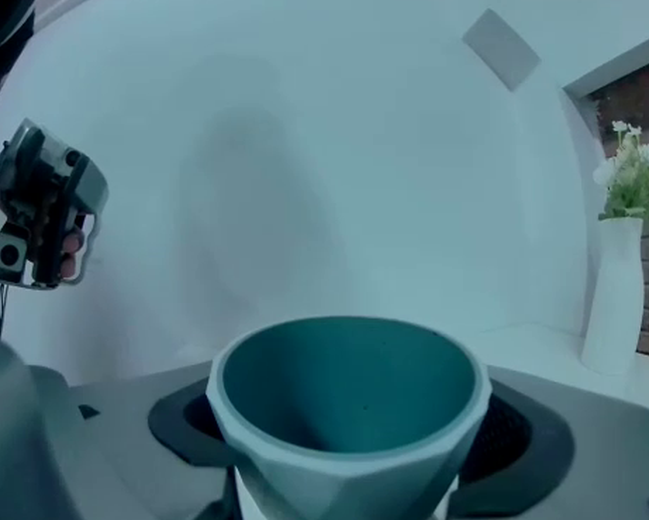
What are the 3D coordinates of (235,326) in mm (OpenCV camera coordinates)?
(-159, 118, 366)

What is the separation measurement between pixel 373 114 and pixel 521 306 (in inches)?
22.57

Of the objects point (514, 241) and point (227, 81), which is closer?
point (227, 81)

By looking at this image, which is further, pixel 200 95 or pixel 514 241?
pixel 514 241

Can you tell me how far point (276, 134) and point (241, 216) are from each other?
0.531 ft

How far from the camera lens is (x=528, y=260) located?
0.387 meters

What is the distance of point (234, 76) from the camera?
0.340m

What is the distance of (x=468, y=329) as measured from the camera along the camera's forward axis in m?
0.390

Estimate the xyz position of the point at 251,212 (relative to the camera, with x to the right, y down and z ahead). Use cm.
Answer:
(-12.8, -8.1, 35.8)

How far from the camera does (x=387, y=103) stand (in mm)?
358

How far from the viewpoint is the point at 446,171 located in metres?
0.371

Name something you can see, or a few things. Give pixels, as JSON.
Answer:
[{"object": "cup", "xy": [349, 429]}]

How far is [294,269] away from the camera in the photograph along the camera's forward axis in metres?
0.367

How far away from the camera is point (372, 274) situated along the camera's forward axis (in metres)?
0.374

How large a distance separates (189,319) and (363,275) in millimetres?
330

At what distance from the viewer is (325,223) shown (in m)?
0.365

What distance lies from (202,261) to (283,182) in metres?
0.200
